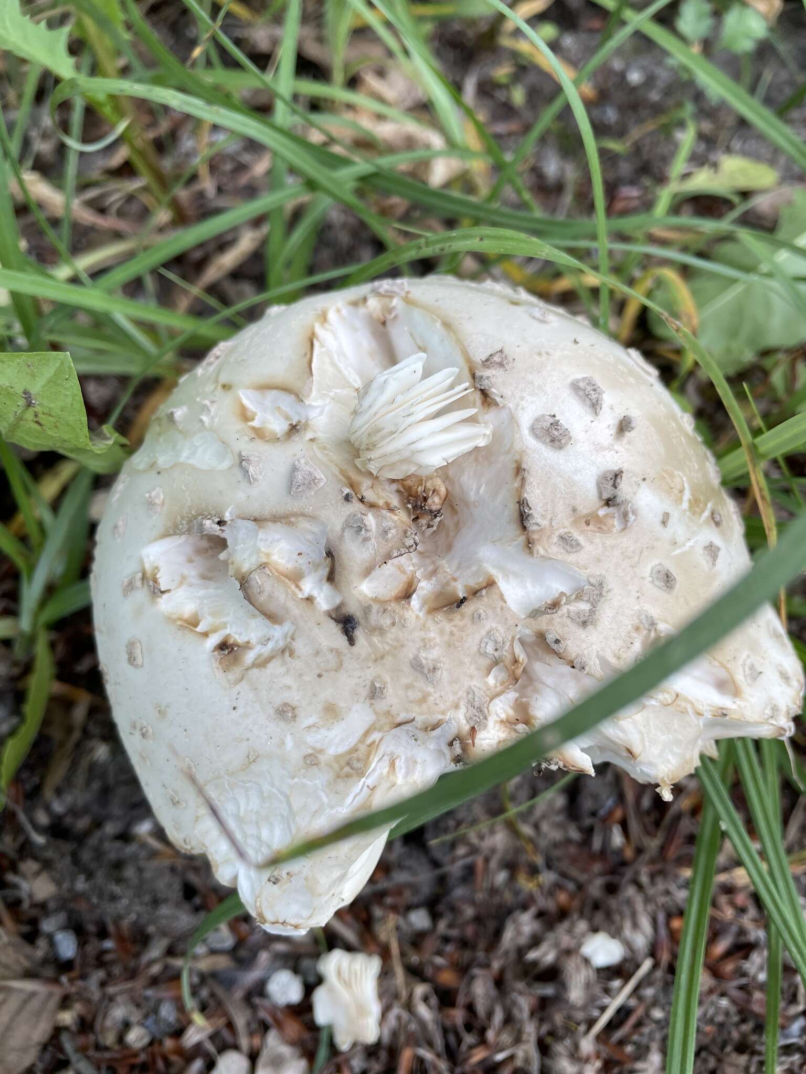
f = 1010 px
Question: please estimate depth for the small white mushroom fragment at (348, 997)
Answer: Depth: 15.8 centimetres.

Question: From this photo, how wide is the small white mushroom fragment at (348, 997)?
Answer: 1.0 centimetres wide.

Question: So how long's the small white mushroom fragment at (348, 997)?
Answer: Estimated 1.5 centimetres.

